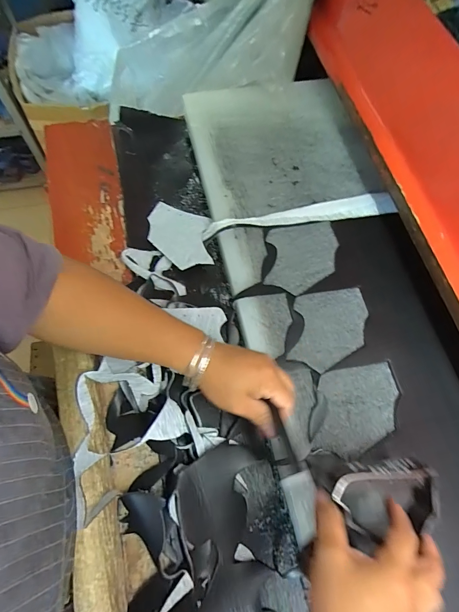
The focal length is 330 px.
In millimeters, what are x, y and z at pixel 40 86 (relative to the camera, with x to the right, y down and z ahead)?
(-642, -745, 1126)

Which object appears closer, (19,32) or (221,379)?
(221,379)

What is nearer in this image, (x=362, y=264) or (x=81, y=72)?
(x=362, y=264)

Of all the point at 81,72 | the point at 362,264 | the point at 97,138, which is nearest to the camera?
the point at 362,264

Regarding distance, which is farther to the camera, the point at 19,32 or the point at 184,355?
the point at 19,32

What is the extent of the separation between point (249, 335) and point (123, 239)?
0.238 meters

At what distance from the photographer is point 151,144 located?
0.574 m

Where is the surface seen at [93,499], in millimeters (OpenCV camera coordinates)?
(-142, 202, 347)

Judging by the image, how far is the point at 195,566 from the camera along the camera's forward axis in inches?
13.96

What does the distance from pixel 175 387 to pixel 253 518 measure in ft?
0.596

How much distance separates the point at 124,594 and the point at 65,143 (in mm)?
615

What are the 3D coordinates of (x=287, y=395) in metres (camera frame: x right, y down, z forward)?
(0.062, 0.095, 0.353)

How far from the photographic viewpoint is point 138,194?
535 mm

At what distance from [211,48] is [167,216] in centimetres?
39.2

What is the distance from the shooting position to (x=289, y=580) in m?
0.381

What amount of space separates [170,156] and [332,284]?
13.87 inches

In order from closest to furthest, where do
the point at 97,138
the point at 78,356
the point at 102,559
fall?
1. the point at 102,559
2. the point at 78,356
3. the point at 97,138

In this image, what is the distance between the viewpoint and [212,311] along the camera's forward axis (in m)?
0.462

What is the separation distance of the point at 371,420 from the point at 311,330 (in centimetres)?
13.4

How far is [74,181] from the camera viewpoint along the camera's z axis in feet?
1.680

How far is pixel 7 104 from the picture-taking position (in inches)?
44.97

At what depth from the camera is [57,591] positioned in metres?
0.225

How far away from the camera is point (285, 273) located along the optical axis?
482 mm
